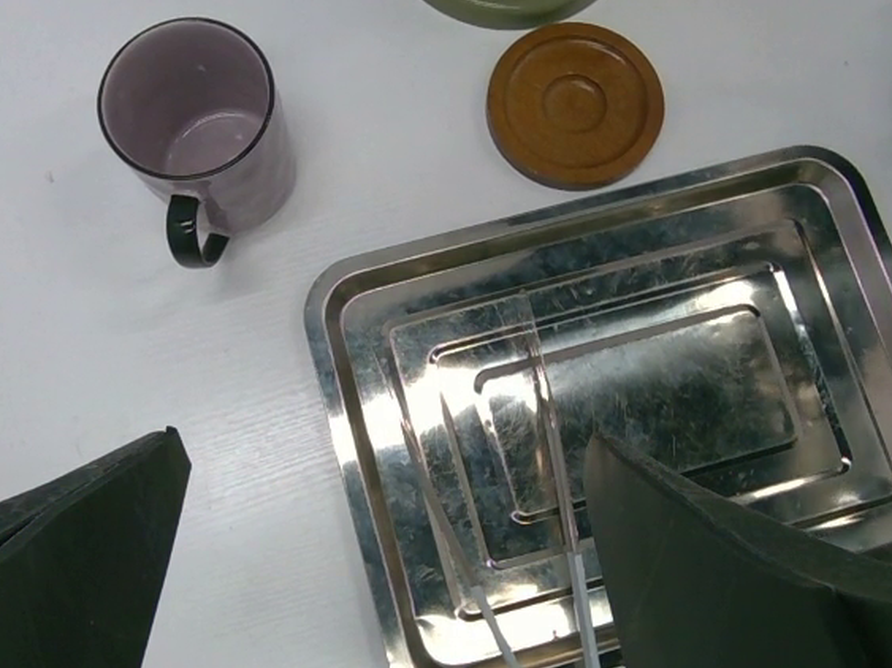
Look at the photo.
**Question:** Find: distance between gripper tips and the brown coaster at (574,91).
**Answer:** about 352mm

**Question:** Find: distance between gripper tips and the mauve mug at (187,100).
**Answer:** about 323mm

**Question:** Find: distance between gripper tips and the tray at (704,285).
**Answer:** about 324mm

